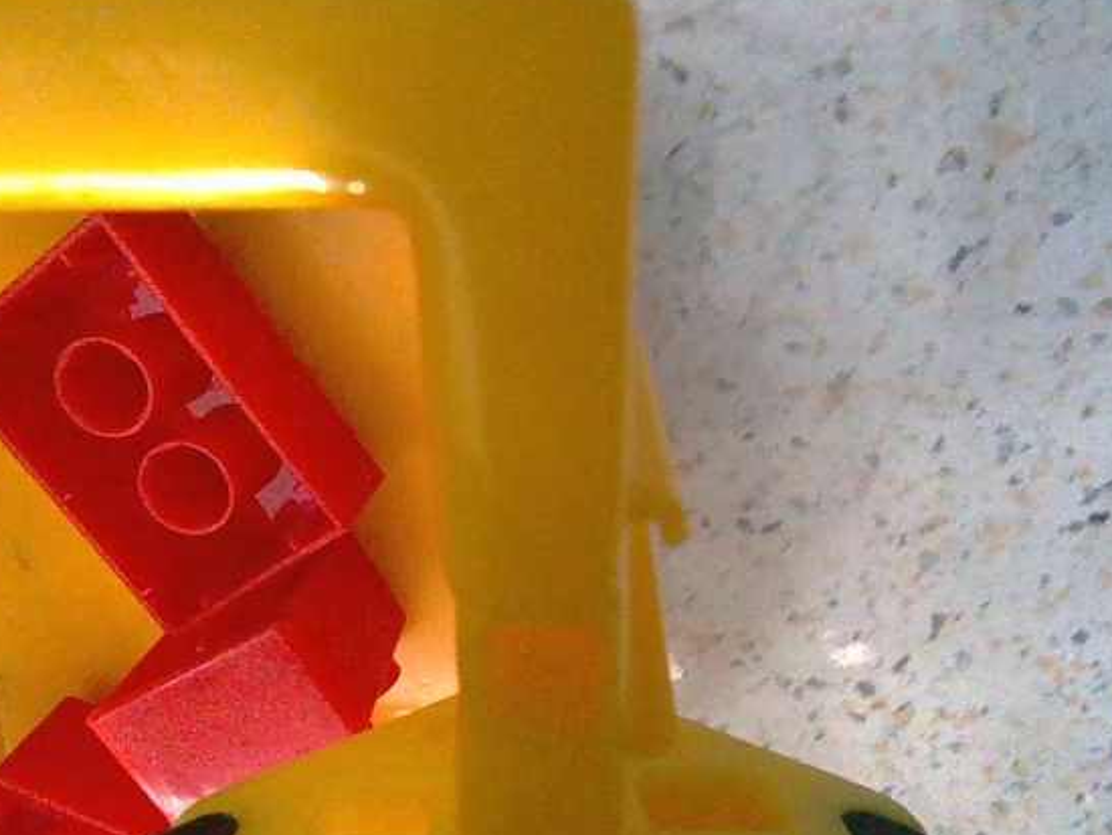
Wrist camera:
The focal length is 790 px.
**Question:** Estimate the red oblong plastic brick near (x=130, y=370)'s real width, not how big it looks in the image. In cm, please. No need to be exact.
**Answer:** 5 cm

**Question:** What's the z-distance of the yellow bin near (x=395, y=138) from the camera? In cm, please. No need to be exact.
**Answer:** 4 cm

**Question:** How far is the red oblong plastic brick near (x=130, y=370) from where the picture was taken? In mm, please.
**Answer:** 104 mm

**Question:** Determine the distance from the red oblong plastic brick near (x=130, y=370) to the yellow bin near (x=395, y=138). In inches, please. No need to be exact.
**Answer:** 3 in

